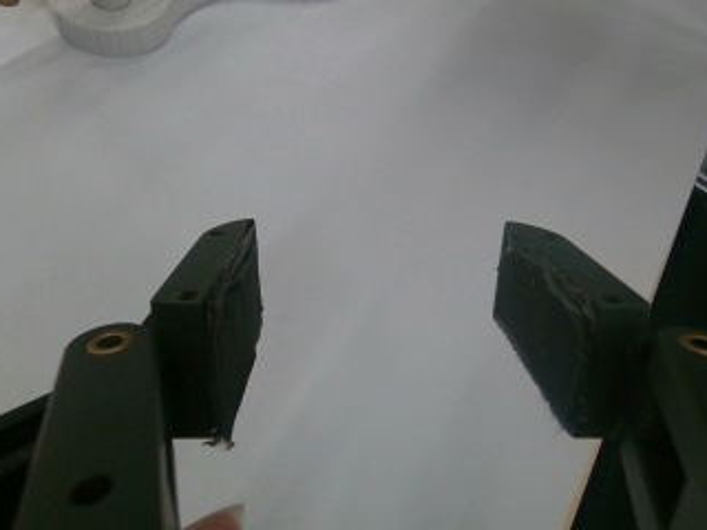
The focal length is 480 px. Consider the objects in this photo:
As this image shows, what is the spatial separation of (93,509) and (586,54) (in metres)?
0.366

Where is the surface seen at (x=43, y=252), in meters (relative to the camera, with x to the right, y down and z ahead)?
(-0.125, -0.005, 0.191)

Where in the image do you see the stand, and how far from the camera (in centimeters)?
(118,23), 23.7 centimeters

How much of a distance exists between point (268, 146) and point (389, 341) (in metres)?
0.112

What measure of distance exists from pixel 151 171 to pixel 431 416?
0.534ft

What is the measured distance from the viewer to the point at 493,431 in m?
0.194

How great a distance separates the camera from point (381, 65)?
27.6 centimetres

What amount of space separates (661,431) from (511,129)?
23.1cm

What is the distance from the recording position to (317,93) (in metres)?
0.257

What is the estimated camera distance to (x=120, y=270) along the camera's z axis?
19.4 centimetres

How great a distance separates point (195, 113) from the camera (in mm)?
236

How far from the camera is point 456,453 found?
0.613ft

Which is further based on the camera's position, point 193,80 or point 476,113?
point 476,113

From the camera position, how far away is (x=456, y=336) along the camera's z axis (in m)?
0.209

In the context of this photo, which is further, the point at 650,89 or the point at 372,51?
the point at 650,89

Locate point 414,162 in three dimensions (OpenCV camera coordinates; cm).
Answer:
(3.1, -5.3, 24.8)

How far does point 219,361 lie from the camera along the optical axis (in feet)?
0.264

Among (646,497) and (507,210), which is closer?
(646,497)
